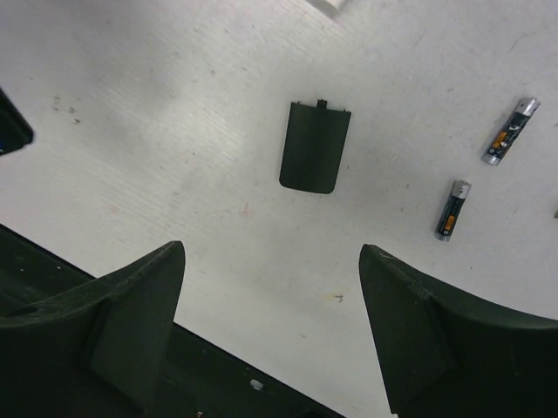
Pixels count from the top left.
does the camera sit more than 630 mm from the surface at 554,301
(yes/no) no
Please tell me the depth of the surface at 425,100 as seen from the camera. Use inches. ~8.3 in
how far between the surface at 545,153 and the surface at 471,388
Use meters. ~0.213 m
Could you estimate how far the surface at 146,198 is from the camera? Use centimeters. ~25.2 cm
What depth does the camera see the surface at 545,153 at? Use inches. ~8.5 in
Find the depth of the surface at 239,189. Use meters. ~0.243 m
